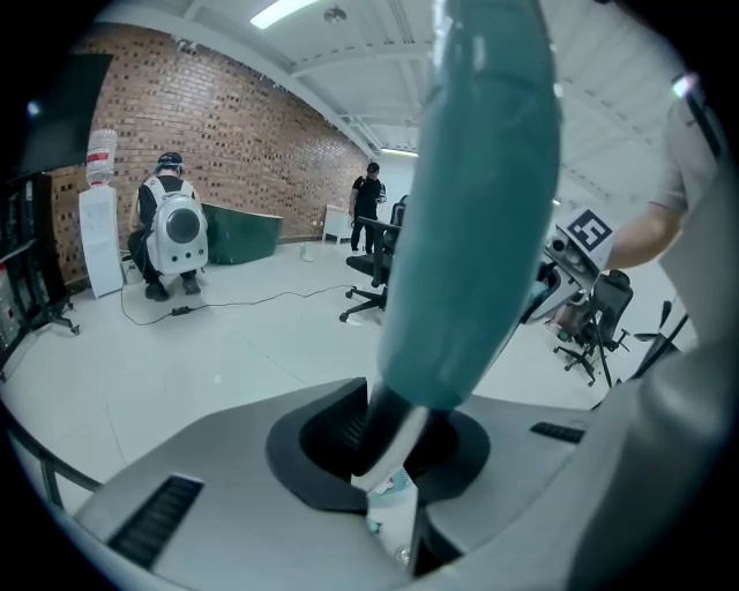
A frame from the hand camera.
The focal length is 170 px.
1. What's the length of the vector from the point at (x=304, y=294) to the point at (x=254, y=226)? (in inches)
The distance is about 40.9 inches.
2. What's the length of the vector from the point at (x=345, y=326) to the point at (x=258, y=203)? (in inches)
The distance is about 87.8 inches.
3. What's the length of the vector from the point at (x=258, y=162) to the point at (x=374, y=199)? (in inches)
The distance is about 70.1 inches.
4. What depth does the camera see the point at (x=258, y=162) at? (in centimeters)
Looks like 174.9 centimeters.
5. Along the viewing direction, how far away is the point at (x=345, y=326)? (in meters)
Depth: 1.209 meters.
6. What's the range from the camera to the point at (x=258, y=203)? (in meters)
Roughly 2.054 meters.
